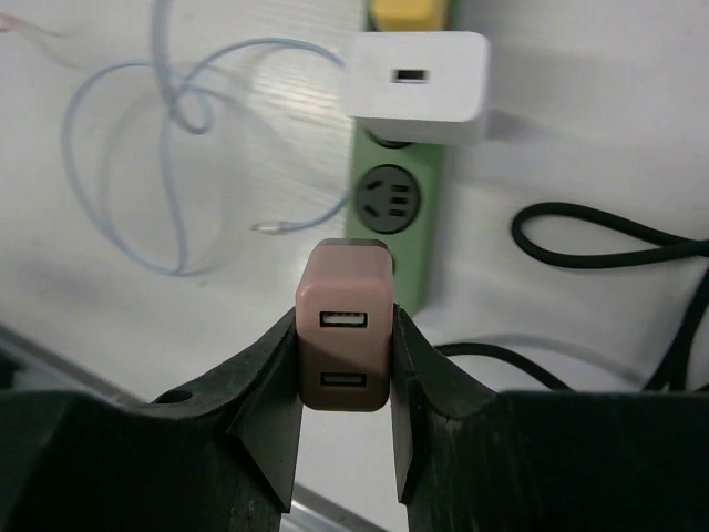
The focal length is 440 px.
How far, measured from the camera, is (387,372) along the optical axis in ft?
0.292

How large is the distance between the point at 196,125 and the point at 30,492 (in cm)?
30.1

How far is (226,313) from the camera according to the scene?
1.000 ft

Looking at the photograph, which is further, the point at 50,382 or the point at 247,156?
the point at 50,382

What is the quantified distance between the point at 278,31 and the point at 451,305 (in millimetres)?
199

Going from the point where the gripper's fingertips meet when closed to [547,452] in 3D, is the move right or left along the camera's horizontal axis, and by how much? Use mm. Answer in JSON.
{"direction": "right", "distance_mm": 19}

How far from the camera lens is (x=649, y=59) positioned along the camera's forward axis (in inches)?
8.31

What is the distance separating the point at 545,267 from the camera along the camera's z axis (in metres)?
0.236

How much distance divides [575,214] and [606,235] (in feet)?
0.065

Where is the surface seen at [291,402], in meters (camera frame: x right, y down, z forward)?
(-0.015, 0.029, 0.090)

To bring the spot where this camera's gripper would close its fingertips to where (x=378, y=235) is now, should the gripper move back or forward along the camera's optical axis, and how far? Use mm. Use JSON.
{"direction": "forward", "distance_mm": 85}

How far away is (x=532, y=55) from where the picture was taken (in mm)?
227

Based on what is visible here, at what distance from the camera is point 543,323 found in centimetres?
24.0

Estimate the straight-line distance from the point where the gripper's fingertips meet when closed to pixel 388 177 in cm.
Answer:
10.2

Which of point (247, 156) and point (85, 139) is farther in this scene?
point (85, 139)

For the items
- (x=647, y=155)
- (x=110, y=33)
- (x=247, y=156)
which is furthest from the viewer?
(x=110, y=33)

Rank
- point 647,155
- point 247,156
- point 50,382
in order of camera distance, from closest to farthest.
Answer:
1. point 647,155
2. point 247,156
3. point 50,382

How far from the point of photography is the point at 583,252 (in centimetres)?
22.9

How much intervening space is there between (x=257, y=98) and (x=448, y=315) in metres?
0.182

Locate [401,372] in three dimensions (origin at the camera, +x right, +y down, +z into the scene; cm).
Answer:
(0.8, 2.2, 8.9)

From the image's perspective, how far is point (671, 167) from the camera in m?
0.213

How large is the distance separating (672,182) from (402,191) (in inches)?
5.27

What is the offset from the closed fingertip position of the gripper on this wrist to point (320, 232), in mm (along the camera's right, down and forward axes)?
(-21, -38, 126)

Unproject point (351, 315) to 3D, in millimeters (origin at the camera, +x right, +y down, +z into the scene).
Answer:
(-3, 13, 114)

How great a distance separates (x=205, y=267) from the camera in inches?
12.06

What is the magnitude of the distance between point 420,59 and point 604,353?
0.589 feet
